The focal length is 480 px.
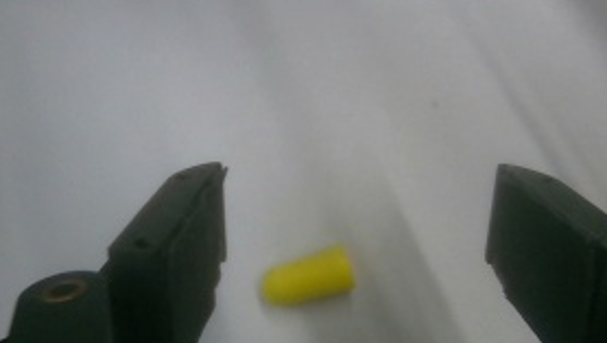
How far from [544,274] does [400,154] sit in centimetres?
7.2

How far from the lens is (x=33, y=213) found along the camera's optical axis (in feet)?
0.472

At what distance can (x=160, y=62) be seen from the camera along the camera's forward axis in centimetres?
16.0

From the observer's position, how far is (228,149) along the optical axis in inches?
5.85

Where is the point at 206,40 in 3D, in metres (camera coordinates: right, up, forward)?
(-0.033, 0.045, 0.162)

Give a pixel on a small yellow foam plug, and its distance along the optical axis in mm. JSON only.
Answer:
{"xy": [308, 278], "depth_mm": 123}

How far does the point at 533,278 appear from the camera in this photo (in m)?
0.082

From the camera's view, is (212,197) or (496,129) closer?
(212,197)

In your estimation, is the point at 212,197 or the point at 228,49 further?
the point at 228,49

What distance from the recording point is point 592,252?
67mm

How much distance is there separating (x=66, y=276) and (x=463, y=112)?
0.123 meters

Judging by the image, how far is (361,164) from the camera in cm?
14.6

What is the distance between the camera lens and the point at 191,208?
8.2 cm

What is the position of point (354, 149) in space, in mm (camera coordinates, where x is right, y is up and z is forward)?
(16, 7, 147)

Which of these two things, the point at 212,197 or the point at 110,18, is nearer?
the point at 212,197

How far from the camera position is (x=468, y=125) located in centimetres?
14.9

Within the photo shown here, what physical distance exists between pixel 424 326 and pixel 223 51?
0.351 ft

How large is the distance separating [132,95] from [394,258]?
0.098 meters
